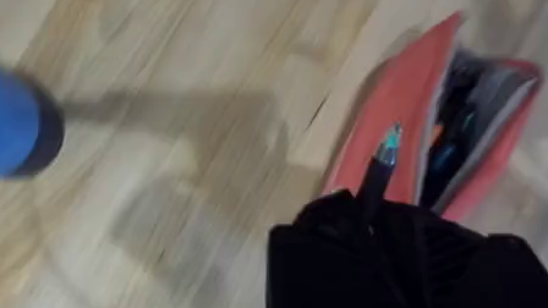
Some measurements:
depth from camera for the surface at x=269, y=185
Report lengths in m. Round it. Around 0.38 meters
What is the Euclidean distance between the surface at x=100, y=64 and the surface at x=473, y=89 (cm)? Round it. Around 30 centimeters
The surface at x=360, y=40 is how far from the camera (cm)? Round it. Around 40 centimeters
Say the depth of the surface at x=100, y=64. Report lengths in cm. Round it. Around 36 centimeters
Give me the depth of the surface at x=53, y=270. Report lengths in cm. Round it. Around 35 centimeters
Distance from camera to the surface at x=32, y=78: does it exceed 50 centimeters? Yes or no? No
